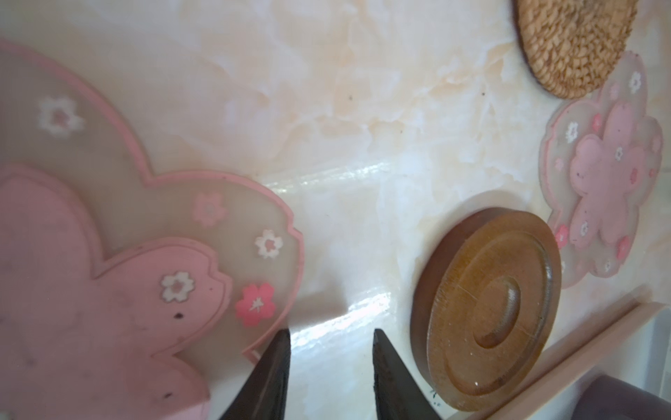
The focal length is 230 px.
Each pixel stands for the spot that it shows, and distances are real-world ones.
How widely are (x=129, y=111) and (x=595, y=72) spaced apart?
233 millimetres

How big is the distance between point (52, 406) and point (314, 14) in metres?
0.145

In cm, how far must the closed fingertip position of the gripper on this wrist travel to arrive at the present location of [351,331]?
1.6

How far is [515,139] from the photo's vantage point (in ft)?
0.424

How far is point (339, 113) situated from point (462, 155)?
0.221 feet

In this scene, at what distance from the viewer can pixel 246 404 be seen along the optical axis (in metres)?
0.060

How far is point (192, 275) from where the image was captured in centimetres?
8.1

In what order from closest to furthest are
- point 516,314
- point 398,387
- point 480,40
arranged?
1. point 398,387
2. point 480,40
3. point 516,314

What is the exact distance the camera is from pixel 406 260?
0.372 feet

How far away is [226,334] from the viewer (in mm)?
88

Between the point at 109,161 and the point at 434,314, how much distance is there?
13.5 centimetres

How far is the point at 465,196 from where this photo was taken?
12.1 centimetres

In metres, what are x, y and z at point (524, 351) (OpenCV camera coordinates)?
(0.124, 0.087, 0.149)

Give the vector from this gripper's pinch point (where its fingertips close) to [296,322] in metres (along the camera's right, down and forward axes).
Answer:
(-0.015, -0.005, 0.002)

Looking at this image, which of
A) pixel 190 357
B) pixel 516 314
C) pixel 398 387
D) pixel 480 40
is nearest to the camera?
pixel 398 387

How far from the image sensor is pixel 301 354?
0.330ft

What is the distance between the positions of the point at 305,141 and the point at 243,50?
0.109 feet

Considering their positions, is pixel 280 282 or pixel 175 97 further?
pixel 280 282

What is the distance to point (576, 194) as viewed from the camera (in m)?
0.159

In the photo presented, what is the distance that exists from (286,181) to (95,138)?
0.055m

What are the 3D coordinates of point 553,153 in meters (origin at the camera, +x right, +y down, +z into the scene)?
(0.135, -0.030, 0.142)

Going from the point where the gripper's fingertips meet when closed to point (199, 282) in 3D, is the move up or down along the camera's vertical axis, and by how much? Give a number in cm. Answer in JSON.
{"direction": "up", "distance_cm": 2.5}

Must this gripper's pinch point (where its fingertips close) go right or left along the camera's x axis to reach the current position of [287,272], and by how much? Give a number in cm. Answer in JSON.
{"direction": "left", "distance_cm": 1.8}

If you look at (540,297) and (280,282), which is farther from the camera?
(540,297)

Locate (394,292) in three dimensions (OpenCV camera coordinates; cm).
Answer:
(3.1, 3.9, 11.4)

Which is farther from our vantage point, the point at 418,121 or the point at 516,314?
the point at 516,314

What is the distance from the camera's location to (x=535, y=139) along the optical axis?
0.446ft
